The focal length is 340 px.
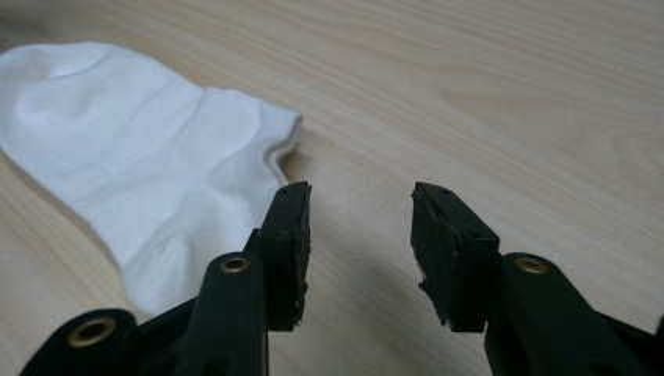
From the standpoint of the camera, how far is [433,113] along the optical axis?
0.530 feet

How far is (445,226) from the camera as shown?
0.07 m

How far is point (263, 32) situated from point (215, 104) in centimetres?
7.3

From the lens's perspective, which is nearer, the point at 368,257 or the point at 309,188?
the point at 309,188

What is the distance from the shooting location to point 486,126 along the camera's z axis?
0.15 m

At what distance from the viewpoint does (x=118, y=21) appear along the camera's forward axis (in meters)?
0.22

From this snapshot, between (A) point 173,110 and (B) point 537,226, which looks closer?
(B) point 537,226

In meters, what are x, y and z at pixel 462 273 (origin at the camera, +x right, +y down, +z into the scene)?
(0.027, 0.018, 0.070)

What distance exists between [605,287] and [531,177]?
4.7cm

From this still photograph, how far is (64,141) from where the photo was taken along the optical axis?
6.34 inches

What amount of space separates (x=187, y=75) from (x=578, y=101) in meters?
0.20

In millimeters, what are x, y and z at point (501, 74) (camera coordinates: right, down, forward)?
(86, -57, 172)

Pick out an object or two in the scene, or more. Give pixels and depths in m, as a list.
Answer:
- sock (133, 171): 0.153 m

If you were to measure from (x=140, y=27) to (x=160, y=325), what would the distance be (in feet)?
0.71

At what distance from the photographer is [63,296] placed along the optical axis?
0.422ft

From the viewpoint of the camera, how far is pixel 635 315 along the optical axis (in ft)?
0.37

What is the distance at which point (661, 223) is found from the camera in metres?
0.13
